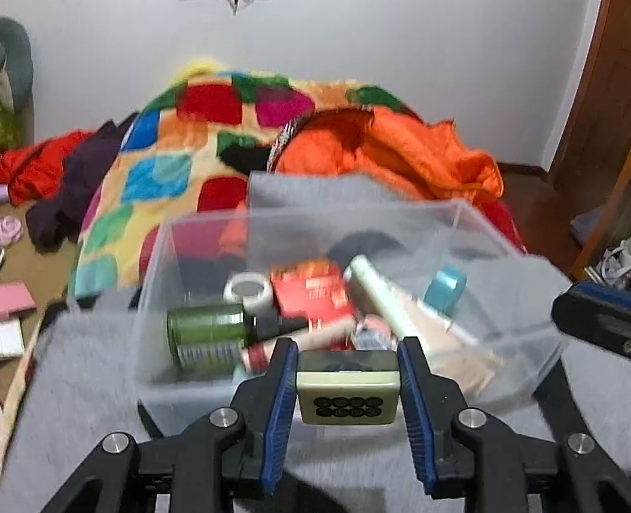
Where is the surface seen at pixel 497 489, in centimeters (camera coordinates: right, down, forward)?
(3.3, 4.4, 5.2)

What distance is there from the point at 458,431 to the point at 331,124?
0.559 meters

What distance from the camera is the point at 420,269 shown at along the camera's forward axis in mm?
338

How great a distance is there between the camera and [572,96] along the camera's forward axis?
1779 mm

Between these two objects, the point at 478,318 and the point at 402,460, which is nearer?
the point at 402,460

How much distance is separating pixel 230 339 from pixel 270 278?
3.01 inches

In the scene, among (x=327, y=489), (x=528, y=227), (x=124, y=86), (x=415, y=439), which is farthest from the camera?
(x=528, y=227)

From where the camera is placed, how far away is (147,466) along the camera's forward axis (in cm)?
6.7

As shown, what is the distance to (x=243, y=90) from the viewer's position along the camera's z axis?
80.0cm

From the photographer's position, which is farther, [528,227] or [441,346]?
[528,227]

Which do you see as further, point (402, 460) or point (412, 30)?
point (412, 30)

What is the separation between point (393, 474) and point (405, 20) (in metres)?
1.839

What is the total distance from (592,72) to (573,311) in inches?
94.96

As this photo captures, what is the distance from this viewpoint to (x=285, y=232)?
28.9 cm

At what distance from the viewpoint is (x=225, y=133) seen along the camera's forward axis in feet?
2.366

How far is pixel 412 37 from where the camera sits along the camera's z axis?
1.529 metres

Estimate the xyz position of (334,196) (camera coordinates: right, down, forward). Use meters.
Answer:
(0.022, -0.072, 0.436)

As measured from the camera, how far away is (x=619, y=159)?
1.486 meters

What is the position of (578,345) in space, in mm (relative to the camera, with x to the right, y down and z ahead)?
(235, 81, 263)

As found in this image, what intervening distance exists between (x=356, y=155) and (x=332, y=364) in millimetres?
469

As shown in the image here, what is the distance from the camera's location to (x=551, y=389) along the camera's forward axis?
226 mm

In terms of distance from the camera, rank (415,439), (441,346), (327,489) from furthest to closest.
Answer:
(441,346) → (327,489) → (415,439)

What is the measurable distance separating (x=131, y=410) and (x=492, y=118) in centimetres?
227.2
